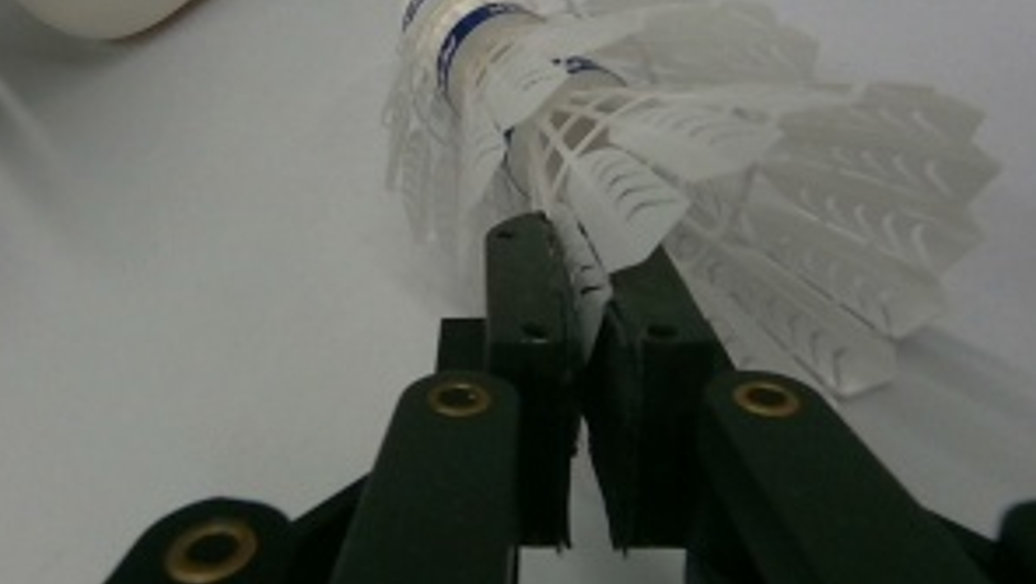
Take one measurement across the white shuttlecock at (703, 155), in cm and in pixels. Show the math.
Physical size ≈ 10.5 cm
Opposite edges: (405, 39), (959, 256)
Size in the image = √((959 − 405)² + (256 − 39)²) = 595 px
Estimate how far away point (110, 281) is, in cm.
18.4
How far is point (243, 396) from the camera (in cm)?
15.1
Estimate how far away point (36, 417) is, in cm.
16.5
